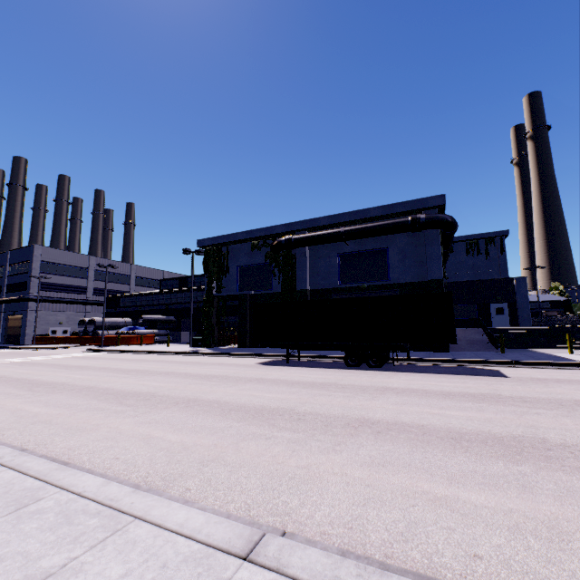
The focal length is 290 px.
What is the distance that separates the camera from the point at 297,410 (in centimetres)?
727

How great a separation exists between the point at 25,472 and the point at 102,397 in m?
5.98

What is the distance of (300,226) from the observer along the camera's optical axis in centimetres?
2419

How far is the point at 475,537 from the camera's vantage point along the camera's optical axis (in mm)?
2854

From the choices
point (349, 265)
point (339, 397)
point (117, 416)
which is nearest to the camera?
point (117, 416)

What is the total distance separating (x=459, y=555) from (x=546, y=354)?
19.5m

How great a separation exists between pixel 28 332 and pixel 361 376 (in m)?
51.5

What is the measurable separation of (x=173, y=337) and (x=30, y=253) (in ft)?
85.9

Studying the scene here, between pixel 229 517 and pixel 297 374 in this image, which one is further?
pixel 297 374

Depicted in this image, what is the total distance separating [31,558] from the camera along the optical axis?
2338 mm

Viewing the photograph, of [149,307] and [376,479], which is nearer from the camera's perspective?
[376,479]

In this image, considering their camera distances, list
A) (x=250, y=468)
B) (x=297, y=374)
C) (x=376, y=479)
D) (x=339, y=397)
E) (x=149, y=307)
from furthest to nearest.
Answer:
(x=149, y=307) > (x=297, y=374) > (x=339, y=397) > (x=250, y=468) > (x=376, y=479)

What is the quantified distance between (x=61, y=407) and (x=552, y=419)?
12.2 m

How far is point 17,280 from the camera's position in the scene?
45469 mm

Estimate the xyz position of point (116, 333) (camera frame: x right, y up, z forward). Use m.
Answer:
(-23.79, -5.90, 39.75)

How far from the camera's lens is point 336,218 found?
75.0 ft

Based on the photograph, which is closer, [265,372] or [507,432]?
[507,432]

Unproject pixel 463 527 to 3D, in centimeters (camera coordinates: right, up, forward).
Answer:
(179, -246, 299)

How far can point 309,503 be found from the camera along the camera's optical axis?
3.45m

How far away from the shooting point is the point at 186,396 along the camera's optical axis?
9023 mm

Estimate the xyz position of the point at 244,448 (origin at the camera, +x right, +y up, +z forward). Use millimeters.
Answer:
(-800, -2765, 5070)

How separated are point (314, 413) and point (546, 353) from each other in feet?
58.8

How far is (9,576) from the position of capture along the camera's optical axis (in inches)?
85.4
